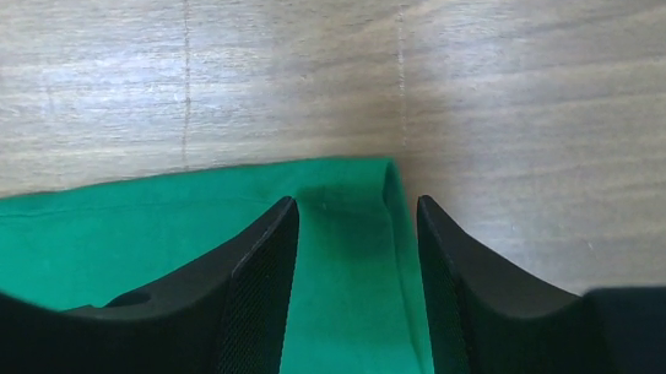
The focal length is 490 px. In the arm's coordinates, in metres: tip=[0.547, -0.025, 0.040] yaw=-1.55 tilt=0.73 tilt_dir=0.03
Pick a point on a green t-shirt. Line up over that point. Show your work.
Green t-shirt: at (346, 263)
Where the gripper would land: (357, 196)
Offset right in the picture ≈ -0.004 m
Offset up in the picture ≈ -0.024 m
Picture right, in the arm's axes = (cos(yaw), sin(yaw)) = (cos(-1.55), sin(-1.55)) = (0.021, -1.000)
Picture up, in the arm's axes = (-sin(yaw), cos(yaw)) = (1.000, 0.021)
Move = offset right · picture right + offset up · picture up = -0.004 · (0.021, -1.000) + (-0.024) · (1.000, 0.021) = (-0.024, 0.003) m
Goal = tip + move = (0.547, -0.025) + (-0.024, 0.003) = (0.523, -0.022) m
Distance to move = √((-0.024)² + 0.003²) = 0.024 m
Lined up already (within 0.02 m)? 0.024 ≥ 0.02, so no
